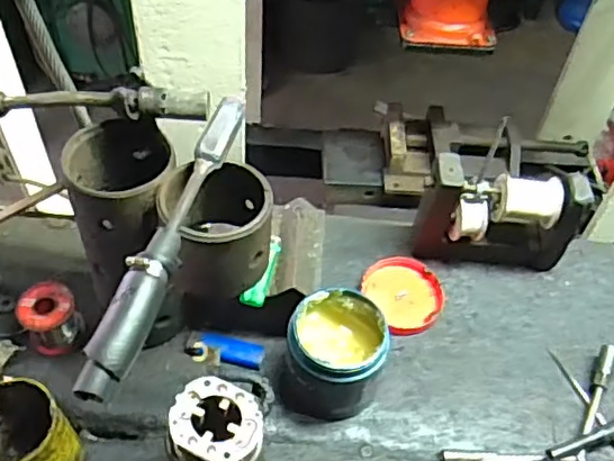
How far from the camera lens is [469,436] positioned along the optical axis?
647mm

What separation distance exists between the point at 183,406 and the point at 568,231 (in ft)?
1.468

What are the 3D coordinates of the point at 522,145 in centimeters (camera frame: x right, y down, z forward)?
(36.9, -14.5, 112.2)

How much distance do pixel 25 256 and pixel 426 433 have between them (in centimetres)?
48.5

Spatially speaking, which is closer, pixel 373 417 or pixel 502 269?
pixel 373 417

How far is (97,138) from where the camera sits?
0.562 metres

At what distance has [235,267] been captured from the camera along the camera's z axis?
1.683 feet

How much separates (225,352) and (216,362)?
3.58 inches

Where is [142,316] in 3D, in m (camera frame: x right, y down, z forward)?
(-0.107, 0.056, 0.426)

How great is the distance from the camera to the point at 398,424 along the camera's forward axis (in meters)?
0.651

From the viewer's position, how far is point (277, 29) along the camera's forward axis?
2510mm

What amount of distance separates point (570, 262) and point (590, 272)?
0.026 m

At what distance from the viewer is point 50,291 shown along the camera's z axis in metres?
0.661

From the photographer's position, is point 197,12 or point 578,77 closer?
point 197,12

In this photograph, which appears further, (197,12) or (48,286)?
(197,12)

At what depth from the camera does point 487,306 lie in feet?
2.453

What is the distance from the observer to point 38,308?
2.115 feet

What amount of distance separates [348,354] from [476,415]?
0.155m

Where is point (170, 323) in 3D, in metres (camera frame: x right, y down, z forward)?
(-0.140, 0.095, 0.672)

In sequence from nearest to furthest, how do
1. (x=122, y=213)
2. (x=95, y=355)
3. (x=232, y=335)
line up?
(x=95, y=355) < (x=122, y=213) < (x=232, y=335)

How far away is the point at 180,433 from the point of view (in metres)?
0.497

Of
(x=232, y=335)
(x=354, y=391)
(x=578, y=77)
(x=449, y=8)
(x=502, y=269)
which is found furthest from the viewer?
(x=578, y=77)

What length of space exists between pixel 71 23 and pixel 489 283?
1.883 metres
